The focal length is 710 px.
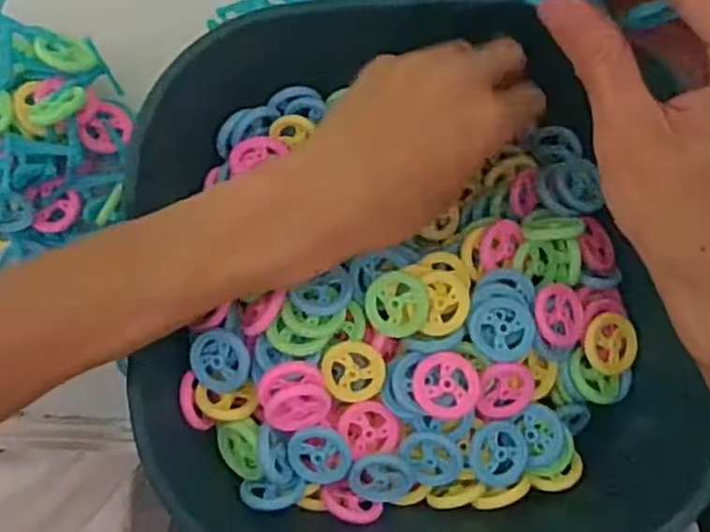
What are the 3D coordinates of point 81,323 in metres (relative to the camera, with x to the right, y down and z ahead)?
(-0.108, 0.023, 0.280)

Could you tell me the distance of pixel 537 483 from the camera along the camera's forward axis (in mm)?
337

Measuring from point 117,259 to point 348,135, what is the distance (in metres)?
0.11

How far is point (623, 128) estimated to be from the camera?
24.1 cm

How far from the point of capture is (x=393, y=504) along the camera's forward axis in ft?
1.10

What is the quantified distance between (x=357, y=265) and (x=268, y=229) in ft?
0.20

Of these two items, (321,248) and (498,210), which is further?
(498,210)

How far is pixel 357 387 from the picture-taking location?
1.082 ft

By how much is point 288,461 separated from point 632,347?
0.575ft

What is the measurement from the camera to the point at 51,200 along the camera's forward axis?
14.81 inches

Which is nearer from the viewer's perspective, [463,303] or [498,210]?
[463,303]

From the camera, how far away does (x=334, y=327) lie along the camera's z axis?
321 millimetres

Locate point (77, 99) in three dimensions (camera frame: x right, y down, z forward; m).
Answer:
(-0.136, -0.082, 0.346)

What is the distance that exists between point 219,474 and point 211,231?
0.12m

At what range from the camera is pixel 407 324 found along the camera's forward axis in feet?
1.06

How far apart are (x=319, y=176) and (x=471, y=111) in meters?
0.07

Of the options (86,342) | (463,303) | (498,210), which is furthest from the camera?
(498,210)

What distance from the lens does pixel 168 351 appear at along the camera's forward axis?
1.032 ft

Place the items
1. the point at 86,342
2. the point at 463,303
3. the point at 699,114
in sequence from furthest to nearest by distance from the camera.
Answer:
the point at 463,303, the point at 86,342, the point at 699,114

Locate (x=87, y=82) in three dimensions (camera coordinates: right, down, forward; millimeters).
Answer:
(-139, -95, 366)

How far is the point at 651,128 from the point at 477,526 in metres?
0.20

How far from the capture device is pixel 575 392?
1.119ft

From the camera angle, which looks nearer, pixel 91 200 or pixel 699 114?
pixel 699 114
